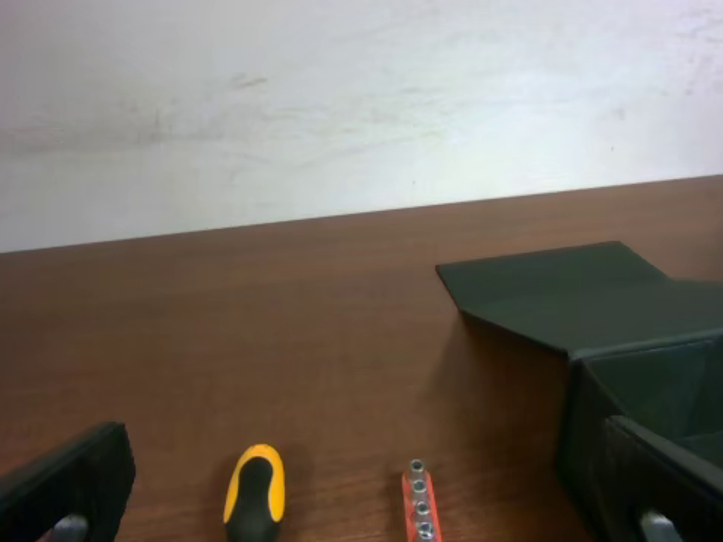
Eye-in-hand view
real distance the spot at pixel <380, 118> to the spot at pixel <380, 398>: 35.4 cm.
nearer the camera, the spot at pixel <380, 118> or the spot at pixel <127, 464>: The spot at pixel <127, 464>.
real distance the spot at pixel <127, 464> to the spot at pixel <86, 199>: 56.1 cm.
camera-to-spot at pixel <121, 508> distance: 9.3 cm.
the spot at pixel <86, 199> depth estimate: 56.9 cm.
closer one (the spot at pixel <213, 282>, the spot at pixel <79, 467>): The spot at pixel <79, 467>.
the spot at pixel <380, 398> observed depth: 34.1 cm.
